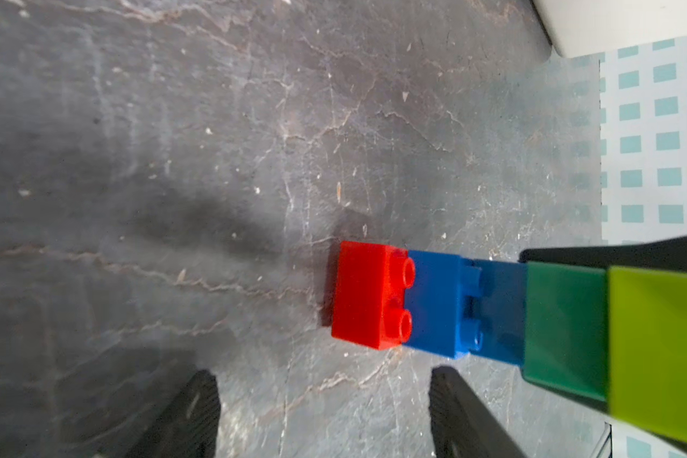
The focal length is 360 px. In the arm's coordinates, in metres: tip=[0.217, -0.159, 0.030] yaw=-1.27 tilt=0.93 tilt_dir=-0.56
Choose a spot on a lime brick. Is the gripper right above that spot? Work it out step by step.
Lime brick: pixel (670, 355)
Going straight down, the gripper lands at: (266, 366)
Gap right in the picture ≈ 0.046 m
Gap up in the picture ≈ 0.013 m
Picture right, in the arm's axes = (cos(yaw), sin(yaw)) = (cos(-1.27), sin(-1.27)) = (0.296, -0.955)
Picture up, in the arm's axes = (-sin(yaw), cos(yaw)) = (0.955, 0.296)
Move = gap right * picture right + gap up * picture up = 0.046 * (0.296, -0.955) + 0.013 * (0.955, 0.296) = (0.026, -0.040) m
Goal = tip + move = (0.217, -0.159) + (0.026, -0.040) = (0.243, -0.199) m
Distance to move = sqrt(0.026^2 + (-0.040)^2) = 0.048 m
Lined up (within 0.02 m)? 0.048 >= 0.02, so no
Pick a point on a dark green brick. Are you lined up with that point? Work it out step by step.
Dark green brick: pixel (565, 330)
Going straight down, the gripper lands at: (266, 366)
Gap right in the picture ≈ 0.051 m
Gap up in the picture ≈ 0.013 m
Picture right, in the arm's axes = (cos(yaw), sin(yaw)) = (cos(-1.27), sin(-1.27)) = (0.296, -0.955)
Picture up, in the arm's axes = (-sin(yaw), cos(yaw)) = (0.955, 0.296)
Move = gap right * picture right + gap up * picture up = 0.051 * (0.296, -0.955) + 0.013 * (0.955, 0.296) = (0.028, -0.045) m
Goal = tip + move = (0.217, -0.159) + (0.028, -0.045) = (0.245, -0.204) m
Distance to move = sqrt(0.028^2 + (-0.045)^2) = 0.053 m
Lined up (within 0.02 m)? 0.053 >= 0.02, so no
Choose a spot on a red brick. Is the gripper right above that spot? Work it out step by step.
Red brick: pixel (366, 300)
Going straight down, the gripper lands at: (266, 366)
Gap right in the picture ≈ 0.030 m
Gap up in the picture ≈ 0.017 m
Picture right, in the arm's axes = (cos(yaw), sin(yaw)) = (cos(-1.27), sin(-1.27)) = (0.296, -0.955)
Picture up, in the arm's axes = (-sin(yaw), cos(yaw)) = (0.955, 0.296)
Move = gap right * picture right + gap up * picture up = 0.030 * (0.296, -0.955) + 0.017 * (0.955, 0.296) = (0.025, -0.024) m
Goal = tip + move = (0.217, -0.159) + (0.025, -0.024) = (0.242, -0.183) m
Distance to move = sqrt(0.025^2 + (-0.024)^2) = 0.035 m
Lined up (within 0.02 m)? 0.035 >= 0.02, so no
